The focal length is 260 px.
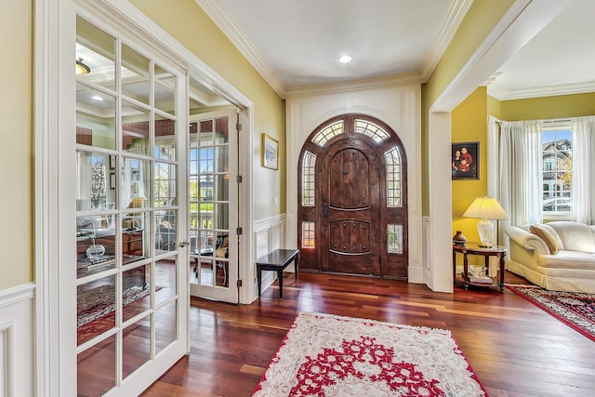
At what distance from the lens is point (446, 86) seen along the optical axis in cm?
274

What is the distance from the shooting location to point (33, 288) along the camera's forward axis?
3.56 feet

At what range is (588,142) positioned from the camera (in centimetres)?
400

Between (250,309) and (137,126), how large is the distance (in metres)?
2.13

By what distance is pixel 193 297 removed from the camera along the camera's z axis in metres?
3.13

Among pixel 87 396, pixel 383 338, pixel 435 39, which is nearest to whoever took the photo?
pixel 87 396

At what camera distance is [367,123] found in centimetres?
393

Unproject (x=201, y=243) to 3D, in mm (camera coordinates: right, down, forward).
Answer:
(-1140, 529, 3059)

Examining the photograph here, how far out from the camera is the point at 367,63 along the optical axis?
3.30 m

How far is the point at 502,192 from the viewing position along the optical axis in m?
4.17

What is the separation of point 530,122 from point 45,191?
5863mm

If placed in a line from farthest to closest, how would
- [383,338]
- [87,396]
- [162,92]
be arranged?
[383,338] > [162,92] > [87,396]

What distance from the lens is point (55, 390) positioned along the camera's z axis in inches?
45.2

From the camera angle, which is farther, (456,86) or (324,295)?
(324,295)

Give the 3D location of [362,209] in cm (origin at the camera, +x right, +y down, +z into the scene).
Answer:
(99, 17, 396)

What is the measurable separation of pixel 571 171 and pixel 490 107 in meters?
1.65

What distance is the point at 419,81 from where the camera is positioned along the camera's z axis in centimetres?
361

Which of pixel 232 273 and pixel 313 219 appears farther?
pixel 313 219

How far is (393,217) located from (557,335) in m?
2.00

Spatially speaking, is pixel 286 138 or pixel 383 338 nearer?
pixel 383 338

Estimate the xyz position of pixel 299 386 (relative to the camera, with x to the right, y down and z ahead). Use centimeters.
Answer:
(2, 122, 167)

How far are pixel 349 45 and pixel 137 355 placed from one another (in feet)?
11.1

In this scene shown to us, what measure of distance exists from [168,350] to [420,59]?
4017 mm
